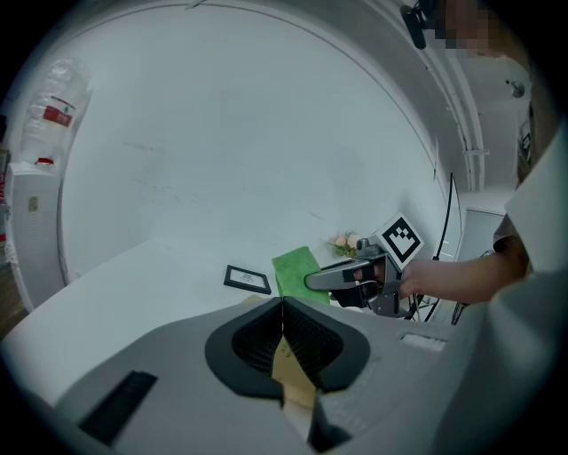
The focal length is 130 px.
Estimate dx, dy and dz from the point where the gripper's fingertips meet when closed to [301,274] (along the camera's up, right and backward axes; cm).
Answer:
(-2.4, 1.9, -10.4)

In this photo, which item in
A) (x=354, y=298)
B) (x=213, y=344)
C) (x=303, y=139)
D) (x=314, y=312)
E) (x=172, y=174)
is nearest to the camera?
(x=213, y=344)

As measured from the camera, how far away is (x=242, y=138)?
412 millimetres

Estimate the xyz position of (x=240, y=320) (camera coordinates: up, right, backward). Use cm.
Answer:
(-5.2, -2.4, -6.4)

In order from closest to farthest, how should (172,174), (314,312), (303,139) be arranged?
1. (314,312)
2. (172,174)
3. (303,139)

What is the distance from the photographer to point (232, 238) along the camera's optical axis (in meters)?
0.462

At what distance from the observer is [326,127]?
1.631ft

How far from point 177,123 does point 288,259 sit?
58.5 centimetres

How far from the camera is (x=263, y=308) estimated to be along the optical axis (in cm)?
8.3

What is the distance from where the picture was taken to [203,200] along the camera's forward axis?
1.347 ft

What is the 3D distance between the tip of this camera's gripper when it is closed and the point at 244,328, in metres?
0.059

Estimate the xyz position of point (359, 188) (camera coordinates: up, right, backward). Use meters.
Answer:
(0.193, 0.374, -0.602)

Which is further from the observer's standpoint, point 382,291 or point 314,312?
point 382,291

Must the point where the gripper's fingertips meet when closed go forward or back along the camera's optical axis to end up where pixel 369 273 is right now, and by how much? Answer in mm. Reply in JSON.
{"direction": "forward", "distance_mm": 61}

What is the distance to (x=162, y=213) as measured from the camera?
0.371 m

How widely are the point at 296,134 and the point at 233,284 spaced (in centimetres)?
58.4

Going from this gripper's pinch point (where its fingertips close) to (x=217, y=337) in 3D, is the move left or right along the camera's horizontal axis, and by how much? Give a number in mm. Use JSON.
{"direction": "left", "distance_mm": 38}

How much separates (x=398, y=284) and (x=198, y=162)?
594 mm

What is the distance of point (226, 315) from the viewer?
2.63 inches

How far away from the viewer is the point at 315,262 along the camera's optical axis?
223 millimetres

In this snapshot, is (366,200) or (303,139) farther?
(366,200)

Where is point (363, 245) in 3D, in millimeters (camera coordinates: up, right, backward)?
(-33, 142, -220)

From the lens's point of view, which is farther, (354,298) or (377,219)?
(377,219)

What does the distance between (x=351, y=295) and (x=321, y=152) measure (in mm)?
537

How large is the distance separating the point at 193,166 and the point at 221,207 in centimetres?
17.2

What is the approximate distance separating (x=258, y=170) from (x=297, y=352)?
48.6cm

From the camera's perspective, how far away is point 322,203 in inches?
21.63
